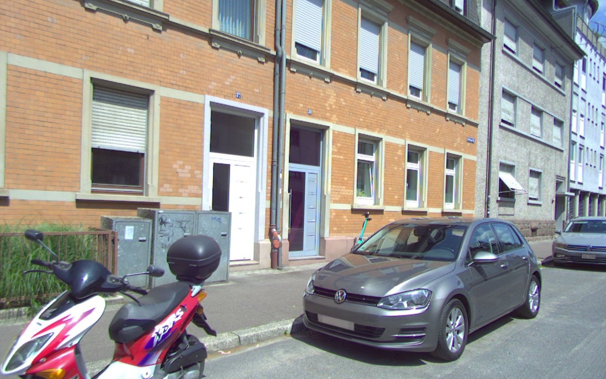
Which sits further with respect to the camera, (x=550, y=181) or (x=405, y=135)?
(x=550, y=181)

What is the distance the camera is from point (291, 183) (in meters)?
11.6

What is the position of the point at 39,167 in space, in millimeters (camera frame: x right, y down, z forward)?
(-4154, -334, 6146)

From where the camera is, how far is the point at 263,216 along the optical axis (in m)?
9.05

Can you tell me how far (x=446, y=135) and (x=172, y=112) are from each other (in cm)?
1017

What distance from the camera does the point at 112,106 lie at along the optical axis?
23.2 feet

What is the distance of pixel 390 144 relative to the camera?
489 inches

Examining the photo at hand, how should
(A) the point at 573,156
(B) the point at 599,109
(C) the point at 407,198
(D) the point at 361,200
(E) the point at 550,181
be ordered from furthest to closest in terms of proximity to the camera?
(B) the point at 599,109 → (A) the point at 573,156 → (E) the point at 550,181 → (C) the point at 407,198 → (D) the point at 361,200

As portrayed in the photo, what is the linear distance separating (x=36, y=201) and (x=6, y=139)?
988mm

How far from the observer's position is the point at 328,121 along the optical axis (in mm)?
10478

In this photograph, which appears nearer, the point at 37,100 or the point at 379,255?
the point at 379,255

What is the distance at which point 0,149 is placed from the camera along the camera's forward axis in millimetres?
5742

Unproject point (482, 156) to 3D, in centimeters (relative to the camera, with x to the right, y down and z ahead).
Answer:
(681, -118, 1652)

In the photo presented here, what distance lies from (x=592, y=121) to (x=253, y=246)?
27846 mm

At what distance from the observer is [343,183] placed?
10.9 meters

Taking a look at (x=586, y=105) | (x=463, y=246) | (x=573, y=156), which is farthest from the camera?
(x=586, y=105)

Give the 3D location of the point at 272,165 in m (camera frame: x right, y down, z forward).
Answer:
(-0.69, -0.50, 9.23)

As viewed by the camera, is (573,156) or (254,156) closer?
(254,156)

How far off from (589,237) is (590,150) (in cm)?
1905

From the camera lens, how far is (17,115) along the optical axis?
5.93 metres

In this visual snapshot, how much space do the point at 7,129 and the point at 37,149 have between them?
18.5 inches

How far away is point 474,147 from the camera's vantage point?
632 inches

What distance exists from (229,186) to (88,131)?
297 centimetres
